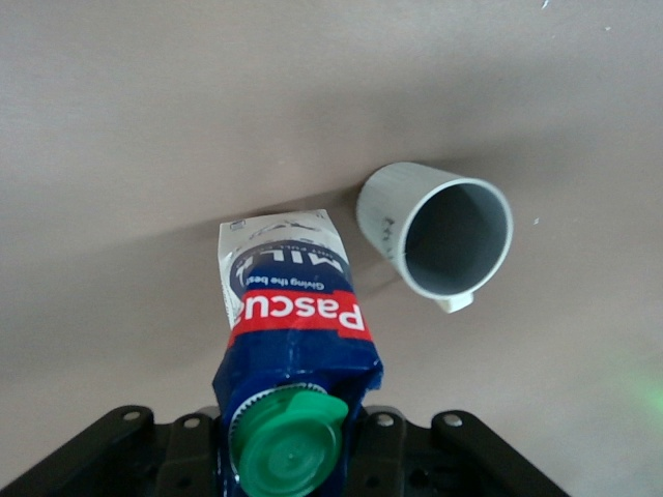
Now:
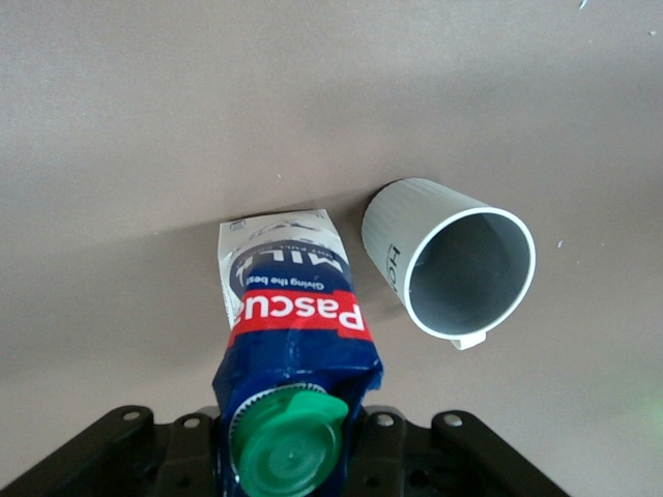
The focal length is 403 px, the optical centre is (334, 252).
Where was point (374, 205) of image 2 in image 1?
[367, 187]
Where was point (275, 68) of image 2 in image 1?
[275, 65]
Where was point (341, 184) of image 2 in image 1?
[337, 169]
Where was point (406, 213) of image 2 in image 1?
[397, 189]
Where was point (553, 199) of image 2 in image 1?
[528, 179]
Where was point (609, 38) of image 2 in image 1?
[569, 34]
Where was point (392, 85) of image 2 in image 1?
[380, 78]
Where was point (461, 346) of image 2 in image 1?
[449, 308]
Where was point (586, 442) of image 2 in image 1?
[571, 410]
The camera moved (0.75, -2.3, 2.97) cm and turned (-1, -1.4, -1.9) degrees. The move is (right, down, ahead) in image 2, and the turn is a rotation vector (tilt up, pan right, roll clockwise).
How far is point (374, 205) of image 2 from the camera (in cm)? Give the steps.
Same point in image 1: (367, 187)
Lens distortion: small
With the camera's turn undone = (367, 187) rotated by (1, 1.4, 1.9) degrees = (379, 181)
Disparity in y = 181 - 205 = -24 px
Pixels from centre = 181 - 252 = -71 px
Depth = (focal length * move down - pixels from centre * move ahead) / disparity = (403 * (-2.3) - (-71) * 2.97) / (-24) = (-926.9 - (-210.87)) / (-24) = -716.03 / (-24) = 29.8 cm
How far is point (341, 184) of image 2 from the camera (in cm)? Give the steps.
Same point in image 1: (337, 169)
Lens distortion: small
With the camera's turn undone = (337, 169) rotated by (1, 1.4, 1.9) degrees = (350, 162)
Disparity in y = 162 - 184 = -22 px
Pixels from centre = 162 - 252 = -90 px
Depth = (focal length * move down - pixels from centre * move ahead) / disparity = (403 * (-2.3) - (-90) * 2.97) / (-22) = (-926.9 - (-267.3)) / (-22) = -659.6 / (-22) = 30.0 cm
